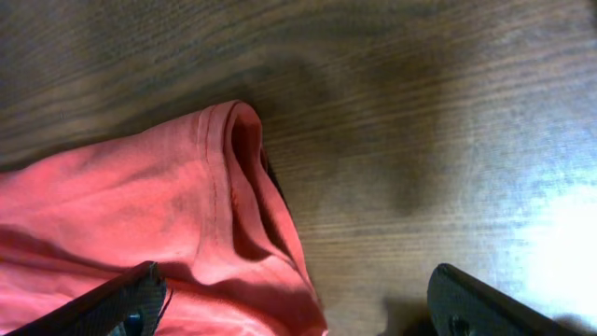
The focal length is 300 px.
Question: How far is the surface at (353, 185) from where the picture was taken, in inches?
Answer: 4.8 in

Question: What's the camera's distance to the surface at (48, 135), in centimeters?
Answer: 18.5 cm

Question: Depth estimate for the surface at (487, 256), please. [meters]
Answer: 0.111 m

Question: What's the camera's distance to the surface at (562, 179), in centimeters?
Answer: 9.4 cm

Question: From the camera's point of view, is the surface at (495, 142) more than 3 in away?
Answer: yes

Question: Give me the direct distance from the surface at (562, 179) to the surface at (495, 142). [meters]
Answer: 0.023 m

